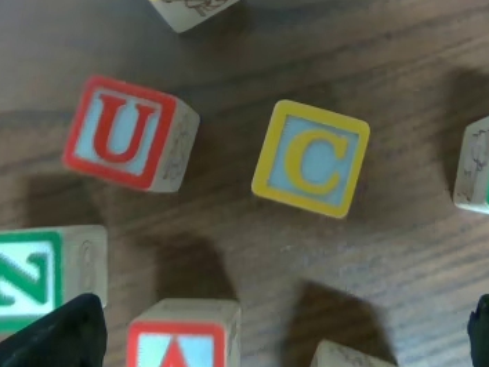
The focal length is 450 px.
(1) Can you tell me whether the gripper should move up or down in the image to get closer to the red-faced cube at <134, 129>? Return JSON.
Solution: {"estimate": "up"}
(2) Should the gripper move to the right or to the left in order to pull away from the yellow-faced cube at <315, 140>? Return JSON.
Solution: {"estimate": "left"}
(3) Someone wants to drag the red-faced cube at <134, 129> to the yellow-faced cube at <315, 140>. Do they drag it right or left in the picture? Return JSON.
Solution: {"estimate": "right"}
